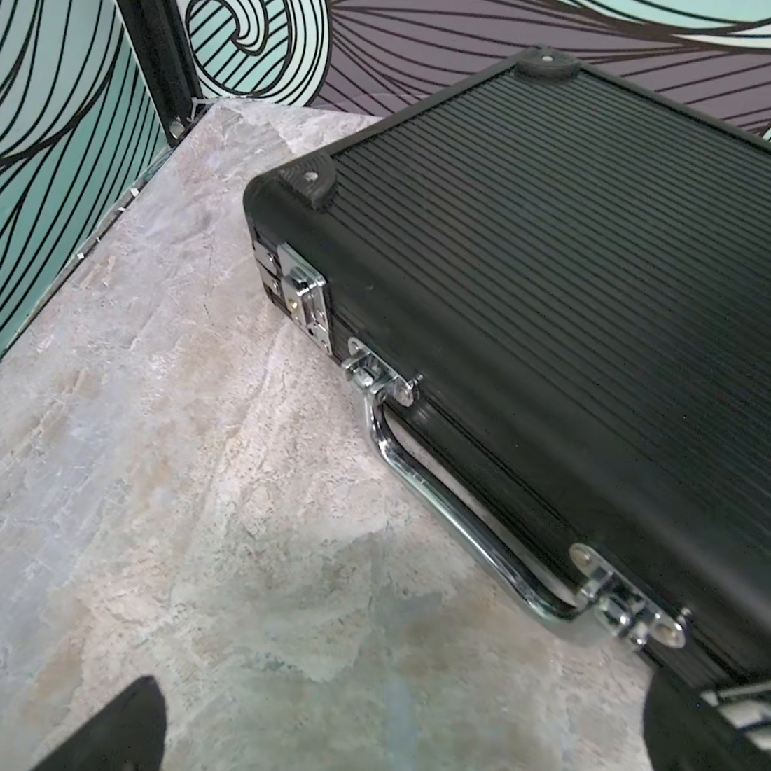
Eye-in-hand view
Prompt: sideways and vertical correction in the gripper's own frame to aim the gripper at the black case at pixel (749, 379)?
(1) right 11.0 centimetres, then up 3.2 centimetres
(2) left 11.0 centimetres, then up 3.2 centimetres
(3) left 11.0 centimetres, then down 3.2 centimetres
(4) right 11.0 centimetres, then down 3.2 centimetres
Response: (1) right 11.0 centimetres, then up 3.2 centimetres

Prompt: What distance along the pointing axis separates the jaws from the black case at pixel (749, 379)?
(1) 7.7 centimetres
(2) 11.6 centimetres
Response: (1) 7.7 centimetres

